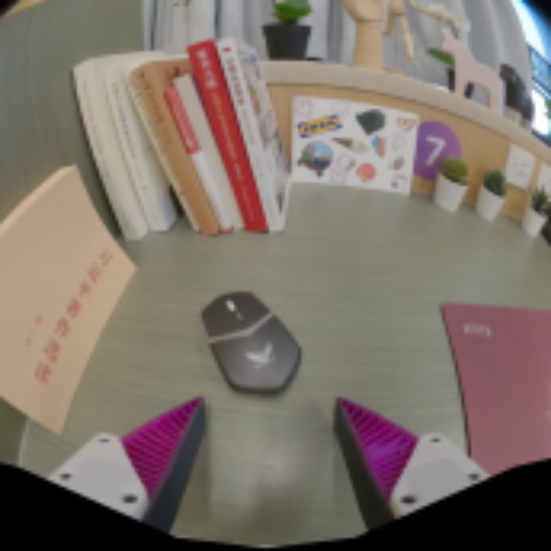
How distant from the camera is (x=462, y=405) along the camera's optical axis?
0.186m

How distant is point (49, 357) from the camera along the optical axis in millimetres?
176

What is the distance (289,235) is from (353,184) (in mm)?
189

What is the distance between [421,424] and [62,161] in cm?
43.1

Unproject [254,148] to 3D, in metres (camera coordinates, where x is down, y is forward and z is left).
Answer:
(-0.137, 0.281, 0.021)

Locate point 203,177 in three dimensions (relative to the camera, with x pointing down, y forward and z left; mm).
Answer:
(-114, 303, 82)

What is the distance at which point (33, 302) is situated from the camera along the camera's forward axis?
168 mm

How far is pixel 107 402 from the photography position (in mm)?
194

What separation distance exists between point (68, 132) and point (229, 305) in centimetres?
27.1

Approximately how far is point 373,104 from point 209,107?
276 mm

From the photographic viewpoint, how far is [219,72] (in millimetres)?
220

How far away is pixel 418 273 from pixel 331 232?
124 mm

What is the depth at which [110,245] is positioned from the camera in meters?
0.276

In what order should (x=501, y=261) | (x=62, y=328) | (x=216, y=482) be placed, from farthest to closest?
1. (x=501, y=261)
2. (x=62, y=328)
3. (x=216, y=482)

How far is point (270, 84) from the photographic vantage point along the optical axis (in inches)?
14.57

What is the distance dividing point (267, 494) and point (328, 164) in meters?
0.457

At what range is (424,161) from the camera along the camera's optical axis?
0.423 metres

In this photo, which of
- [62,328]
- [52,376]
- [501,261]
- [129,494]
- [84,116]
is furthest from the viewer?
[501,261]

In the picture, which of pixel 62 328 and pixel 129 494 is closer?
pixel 129 494

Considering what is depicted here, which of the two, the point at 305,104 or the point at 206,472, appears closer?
the point at 206,472

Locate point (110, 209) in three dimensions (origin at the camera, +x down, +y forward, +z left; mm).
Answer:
(-93, 327, 223)

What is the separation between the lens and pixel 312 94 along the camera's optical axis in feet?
1.232
